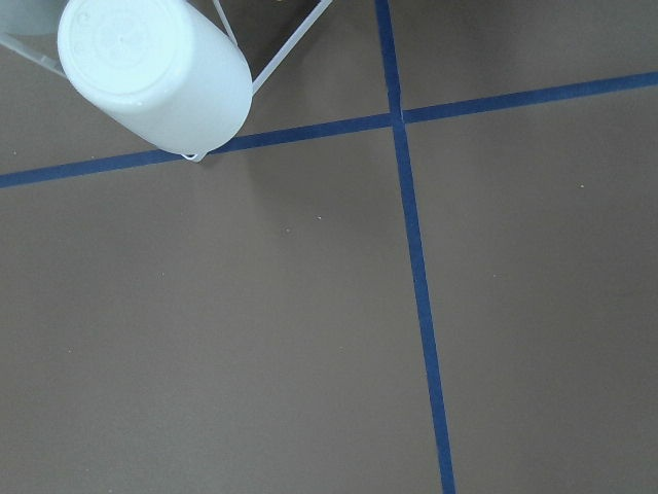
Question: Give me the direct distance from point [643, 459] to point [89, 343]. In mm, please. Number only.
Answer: 431

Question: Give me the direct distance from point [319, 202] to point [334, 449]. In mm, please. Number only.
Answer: 189

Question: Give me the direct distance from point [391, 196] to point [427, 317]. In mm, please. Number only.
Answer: 95

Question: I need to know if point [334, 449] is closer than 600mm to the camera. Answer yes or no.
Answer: Yes

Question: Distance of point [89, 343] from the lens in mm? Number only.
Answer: 369

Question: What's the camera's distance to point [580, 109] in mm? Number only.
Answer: 343

